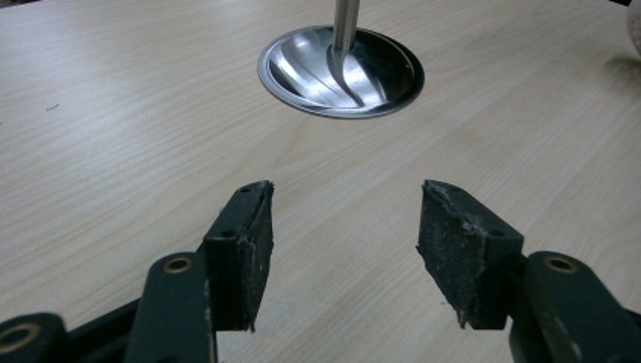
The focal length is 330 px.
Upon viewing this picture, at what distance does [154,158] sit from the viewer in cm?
21.4

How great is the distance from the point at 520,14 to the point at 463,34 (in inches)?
4.25

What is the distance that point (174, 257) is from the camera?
0.235 ft

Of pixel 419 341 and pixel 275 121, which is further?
pixel 275 121

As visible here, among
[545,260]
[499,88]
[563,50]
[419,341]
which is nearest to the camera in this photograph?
[545,260]

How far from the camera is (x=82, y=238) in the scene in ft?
0.572

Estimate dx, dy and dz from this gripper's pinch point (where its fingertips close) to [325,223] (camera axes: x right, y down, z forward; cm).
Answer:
(-0.7, 1.6, 7.6)

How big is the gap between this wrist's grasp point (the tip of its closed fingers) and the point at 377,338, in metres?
0.076

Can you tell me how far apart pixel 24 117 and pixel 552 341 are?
31.3 centimetres

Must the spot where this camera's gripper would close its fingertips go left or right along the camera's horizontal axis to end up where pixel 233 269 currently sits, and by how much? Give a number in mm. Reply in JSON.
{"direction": "left", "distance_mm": 28}

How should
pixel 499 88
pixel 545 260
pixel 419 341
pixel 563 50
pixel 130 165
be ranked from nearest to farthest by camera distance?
1. pixel 545 260
2. pixel 419 341
3. pixel 130 165
4. pixel 499 88
5. pixel 563 50

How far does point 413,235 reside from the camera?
188 mm

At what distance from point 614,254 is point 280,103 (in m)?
0.236

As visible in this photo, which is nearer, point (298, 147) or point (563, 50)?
point (298, 147)

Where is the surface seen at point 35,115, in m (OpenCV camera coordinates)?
(-0.204, -0.047, 0.233)

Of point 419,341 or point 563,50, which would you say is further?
point 563,50

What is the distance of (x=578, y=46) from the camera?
0.351m

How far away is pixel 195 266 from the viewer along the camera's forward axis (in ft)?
0.223

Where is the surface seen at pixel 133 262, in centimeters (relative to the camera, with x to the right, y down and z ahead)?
(-9.6, 4.1, 16.7)

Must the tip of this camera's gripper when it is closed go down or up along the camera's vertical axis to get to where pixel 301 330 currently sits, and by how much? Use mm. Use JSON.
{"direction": "down", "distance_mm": 61}

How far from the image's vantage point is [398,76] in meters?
0.281

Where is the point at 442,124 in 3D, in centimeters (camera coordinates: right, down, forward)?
(9.4, -4.4, 25.3)

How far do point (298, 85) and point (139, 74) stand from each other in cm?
13.3

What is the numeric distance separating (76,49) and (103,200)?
0.188 metres

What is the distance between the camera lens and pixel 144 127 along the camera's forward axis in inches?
9.13

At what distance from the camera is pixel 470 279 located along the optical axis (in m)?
0.073

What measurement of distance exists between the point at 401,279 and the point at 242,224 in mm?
119
